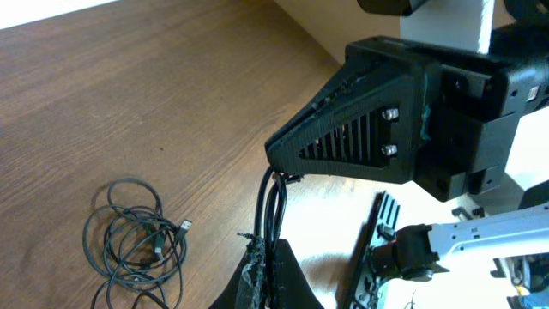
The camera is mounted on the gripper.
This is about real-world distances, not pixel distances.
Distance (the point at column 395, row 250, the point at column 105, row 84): 59.5cm
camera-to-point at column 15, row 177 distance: 35.9cm
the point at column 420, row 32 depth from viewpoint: 14.3cm
